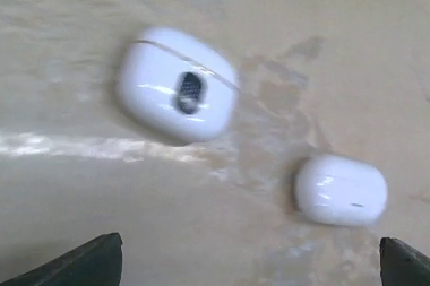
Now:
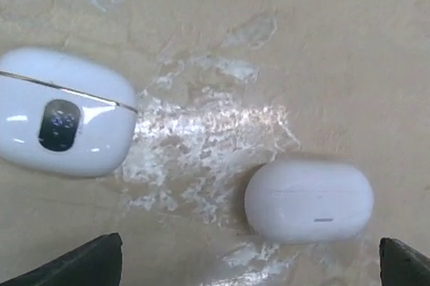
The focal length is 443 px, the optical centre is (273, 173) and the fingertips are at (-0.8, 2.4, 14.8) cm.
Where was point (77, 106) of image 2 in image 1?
[205, 80]
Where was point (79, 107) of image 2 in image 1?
[206, 81]
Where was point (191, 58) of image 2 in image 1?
[265, 62]
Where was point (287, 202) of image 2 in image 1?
[333, 186]
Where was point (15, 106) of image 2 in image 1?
[159, 71]
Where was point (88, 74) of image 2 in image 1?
[211, 56]
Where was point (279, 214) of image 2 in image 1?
[326, 195]
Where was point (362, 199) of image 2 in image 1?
[381, 193]
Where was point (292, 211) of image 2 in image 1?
[335, 194]
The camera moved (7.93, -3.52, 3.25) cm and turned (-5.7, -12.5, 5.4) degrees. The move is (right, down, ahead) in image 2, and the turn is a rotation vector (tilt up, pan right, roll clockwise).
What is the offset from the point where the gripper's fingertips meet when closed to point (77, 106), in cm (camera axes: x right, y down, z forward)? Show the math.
Match in image 1: (205, 80)
Lens distortion: small
Without the rotation = (205, 80) rotated by (5.7, 12.5, -5.4) degrees = (291, 37)
Shift in x = 291 - 77 = 214 px
Pixels from centre = 291 - 273 = 18 px
Depth = (focal length * move right - pixels from centre * move ahead) / shift = (443 * 7.93 - 18 * 3.25) / 214 = (3512.99 - 58.5) / 214 = 3454.49 / 214 = 16.1 cm
Right of the camera = (x - centre x) * depth / focal length = (77 - 273) * 16.1 / 443 = -7.1 cm
Down from the camera = (y - centre y) * depth / focal length = (106 - 173) * 16.1 / 443 = -2.4 cm
Offset = (right, down, depth) - fingertips = (-7.1, -2.4, 16.1) - (-0.8, 2.4, 14.8) = (-6.3, -4.8, 1.3) cm
Is that point where the fingertips would close? no
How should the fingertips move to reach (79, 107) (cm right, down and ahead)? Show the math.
Match in image 1: (206, 81)
Lens distortion: small
Without the rotation = (206, 81) rotated by (5.7, 12.5, -5.4) degrees = (292, 37)
Shift in x = 292 - 79 = 213 px
Pixels from centre = 292 - 273 = 19 px
Depth = (focal length * move right - pixels from centre * move ahead) / shift = (443 * 7.93 - 19 * 3.25) / 213 = (3512.99 - 61.75) / 213 = 3451.24 / 213 = 16.2 cm
Right of the camera = (x - centre x) * depth / focal length = (79 - 273) * 16.2 / 443 = -7.1 cm
Down from the camera = (y - centre y) * depth / focal length = (107 - 173) * 16.2 / 443 = -2.4 cm
Offset = (right, down, depth) - fingertips = (-7.1, -2.4, 16.2) - (-0.8, 2.4, 14.8) = (-6.3, -4.8, 1.4) cm
Is that point where the fingertips would close? no
